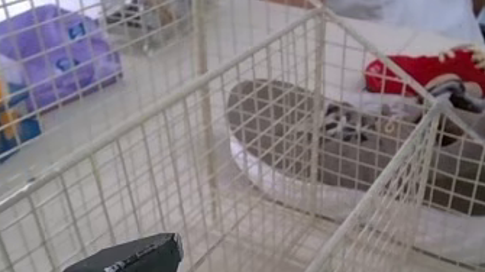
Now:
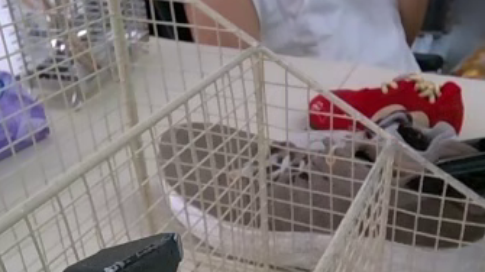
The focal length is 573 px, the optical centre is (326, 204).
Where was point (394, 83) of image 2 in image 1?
[451, 52]
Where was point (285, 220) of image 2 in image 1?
[333, 173]
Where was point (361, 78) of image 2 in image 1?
[420, 45]
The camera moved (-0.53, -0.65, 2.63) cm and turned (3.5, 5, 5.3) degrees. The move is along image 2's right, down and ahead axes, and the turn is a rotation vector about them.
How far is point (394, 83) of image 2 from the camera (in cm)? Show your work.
Same point in image 1: (451, 52)
Lens distortion: small
With the camera's turn undone = (451, 52) rotated by (-3.5, -5, -5.3) degrees = (386, 82)
Disparity in x = 386 − 394 = -8 px, too small to triangulate
Depth by eye ≈ 58.0 cm
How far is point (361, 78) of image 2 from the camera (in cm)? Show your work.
Same point in image 1: (420, 45)
Lens distortion: small
With the camera's turn undone = (420, 45) rotated by (-3.5, -5, -5.3) degrees = (355, 78)
Disparity in x = 355 − 361 = -6 px, too small to triangulate
Depth by eye ≈ 72.9 cm
